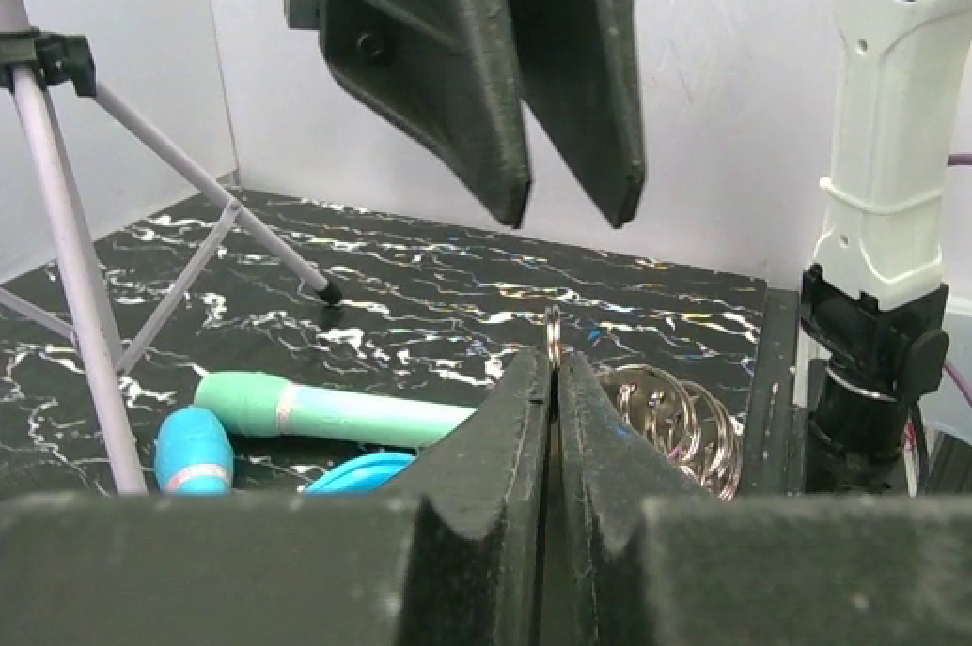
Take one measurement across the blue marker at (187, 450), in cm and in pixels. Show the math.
Real span ≈ 4.4 cm
Edges: (156, 450), (232, 450)
Apparent span = 232 - 156 = 76 px
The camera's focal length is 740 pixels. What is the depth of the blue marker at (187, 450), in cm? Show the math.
Distance = focal length · real span / apparent span = 740 · 4.4 / 76 = 42.8 cm
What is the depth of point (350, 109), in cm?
89.4
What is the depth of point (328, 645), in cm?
3.0
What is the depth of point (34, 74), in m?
0.410
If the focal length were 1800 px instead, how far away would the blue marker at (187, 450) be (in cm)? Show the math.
Distance = focal length · real span / apparent span = 1800 · 4.4 / 76 = 104.2 cm
